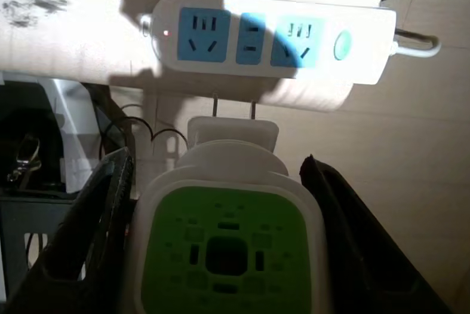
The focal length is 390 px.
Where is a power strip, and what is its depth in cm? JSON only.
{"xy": [236, 35], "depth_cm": 26.9}
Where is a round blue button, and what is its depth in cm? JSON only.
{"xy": [341, 49], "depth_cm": 27.4}
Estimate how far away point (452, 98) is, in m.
1.113
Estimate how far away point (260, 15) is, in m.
0.263
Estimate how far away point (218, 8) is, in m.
0.261
